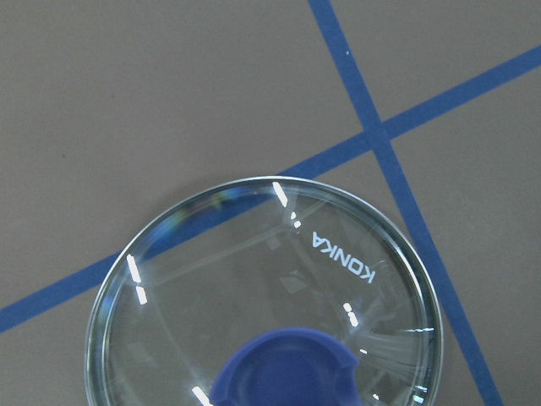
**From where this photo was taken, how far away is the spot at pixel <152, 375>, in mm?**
The camera is 189 millimetres from the spot at pixel <152, 375>.

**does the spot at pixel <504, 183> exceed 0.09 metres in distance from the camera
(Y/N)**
Y

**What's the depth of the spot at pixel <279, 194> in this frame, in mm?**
Looks like 194 millimetres.

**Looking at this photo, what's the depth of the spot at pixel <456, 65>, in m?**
I'd say 0.203 metres.

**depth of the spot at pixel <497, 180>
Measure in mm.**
About 210 millimetres.

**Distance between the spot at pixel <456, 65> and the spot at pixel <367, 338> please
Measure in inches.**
They're about 5.8 inches apart.

